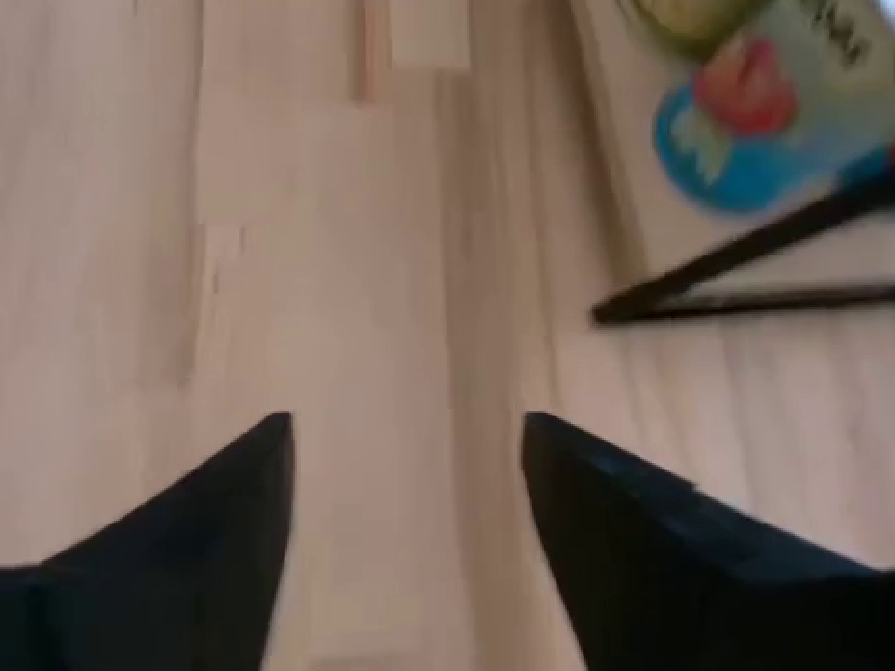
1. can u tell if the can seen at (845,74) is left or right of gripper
I'd say right.
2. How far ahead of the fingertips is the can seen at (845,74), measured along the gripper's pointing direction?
Something like 0.11m.
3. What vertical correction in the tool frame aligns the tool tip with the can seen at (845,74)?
Around 0.06m up, I think.
